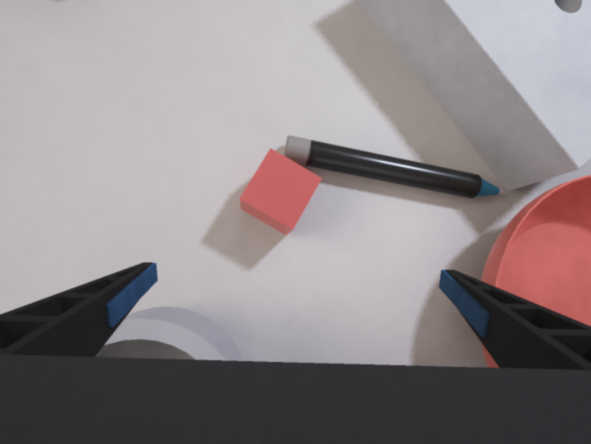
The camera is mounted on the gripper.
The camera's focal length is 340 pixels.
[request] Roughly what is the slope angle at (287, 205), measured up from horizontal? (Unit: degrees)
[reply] 0 degrees
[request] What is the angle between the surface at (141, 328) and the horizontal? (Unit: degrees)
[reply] 0 degrees
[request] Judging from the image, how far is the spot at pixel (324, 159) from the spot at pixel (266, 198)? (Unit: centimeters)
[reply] 4.7 cm
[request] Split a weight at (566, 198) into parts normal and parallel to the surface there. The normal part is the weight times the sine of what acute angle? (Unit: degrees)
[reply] 39 degrees
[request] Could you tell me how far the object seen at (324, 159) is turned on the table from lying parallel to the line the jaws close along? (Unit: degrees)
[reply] 8 degrees
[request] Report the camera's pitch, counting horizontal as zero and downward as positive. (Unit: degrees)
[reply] 79 degrees
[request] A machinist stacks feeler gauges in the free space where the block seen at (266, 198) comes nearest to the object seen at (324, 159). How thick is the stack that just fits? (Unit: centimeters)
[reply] 0.6 cm
